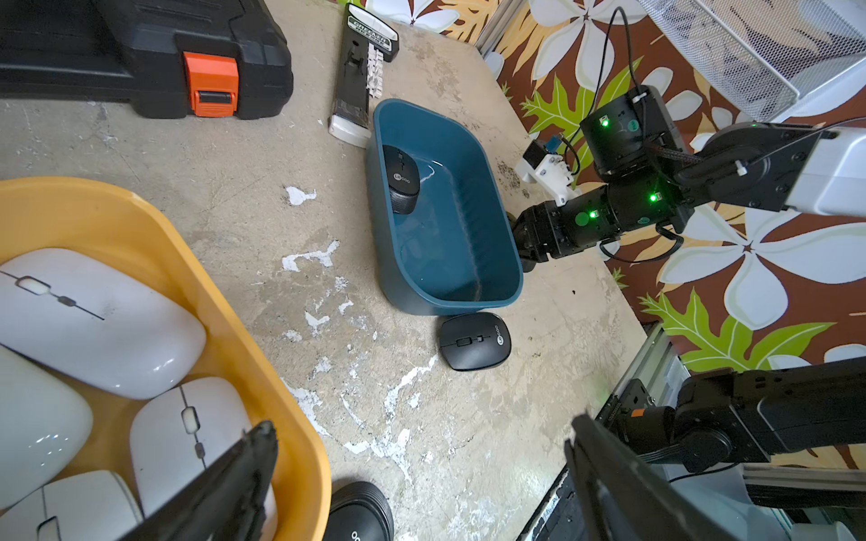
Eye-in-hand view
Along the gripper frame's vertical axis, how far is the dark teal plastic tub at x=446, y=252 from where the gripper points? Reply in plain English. It's 7.6 cm down in the gripper's frame.
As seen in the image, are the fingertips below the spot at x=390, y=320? Yes.
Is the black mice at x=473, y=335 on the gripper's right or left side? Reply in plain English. Right for the black mice at x=473, y=335.
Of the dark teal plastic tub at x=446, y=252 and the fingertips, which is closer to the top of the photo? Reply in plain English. The dark teal plastic tub at x=446, y=252 is nearer the top of the photo than the fingertips.
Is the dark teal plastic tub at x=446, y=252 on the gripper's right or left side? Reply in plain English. Right for the dark teal plastic tub.
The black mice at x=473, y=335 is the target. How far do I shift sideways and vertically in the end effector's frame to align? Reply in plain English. To line the gripper up with the black mice at x=473, y=335 in its own frame, it should move 4.7 cm right and 12.4 cm down.
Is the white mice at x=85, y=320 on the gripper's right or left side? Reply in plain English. Left for the white mice at x=85, y=320.
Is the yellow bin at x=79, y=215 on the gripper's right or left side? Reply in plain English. Left for the yellow bin.
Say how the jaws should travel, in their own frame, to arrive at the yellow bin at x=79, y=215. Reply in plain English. Shift 21.2 cm left, 3.1 cm up and 11.4 cm forward.
